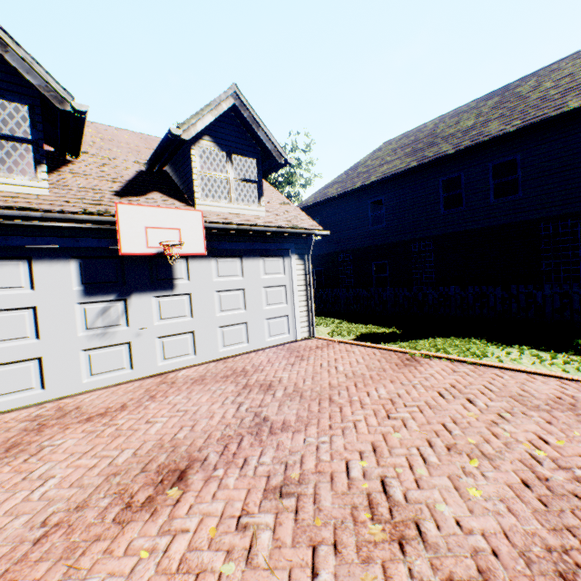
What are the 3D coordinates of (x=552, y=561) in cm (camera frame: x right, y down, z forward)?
(184, 190, 204)

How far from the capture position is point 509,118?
1210cm

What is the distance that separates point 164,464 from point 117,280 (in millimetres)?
4158

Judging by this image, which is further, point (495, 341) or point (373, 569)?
point (495, 341)

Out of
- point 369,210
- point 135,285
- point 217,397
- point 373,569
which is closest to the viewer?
point 373,569

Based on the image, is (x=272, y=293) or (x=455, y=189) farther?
(x=455, y=189)

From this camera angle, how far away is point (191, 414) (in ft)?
15.2

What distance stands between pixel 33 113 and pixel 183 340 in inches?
209

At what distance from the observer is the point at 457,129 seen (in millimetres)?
14602

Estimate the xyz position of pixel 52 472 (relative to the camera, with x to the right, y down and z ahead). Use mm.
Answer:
(-2769, 2115, 3375)

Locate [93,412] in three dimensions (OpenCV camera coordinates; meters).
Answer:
(-3.35, 2.07, 4.93)

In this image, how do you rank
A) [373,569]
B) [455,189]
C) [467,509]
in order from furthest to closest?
[455,189], [467,509], [373,569]

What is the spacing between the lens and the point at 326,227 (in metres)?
19.4

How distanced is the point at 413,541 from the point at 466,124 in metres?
17.7

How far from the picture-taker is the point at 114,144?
9.15 m

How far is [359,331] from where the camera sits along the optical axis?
31.2ft

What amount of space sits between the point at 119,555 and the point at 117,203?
5495 mm

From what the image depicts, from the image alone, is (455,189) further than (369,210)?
No

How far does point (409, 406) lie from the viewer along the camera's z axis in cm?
446

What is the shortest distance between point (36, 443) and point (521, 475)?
234 inches

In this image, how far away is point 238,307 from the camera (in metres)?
7.92

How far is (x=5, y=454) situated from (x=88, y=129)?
31.9ft

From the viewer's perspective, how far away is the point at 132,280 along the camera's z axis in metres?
6.32
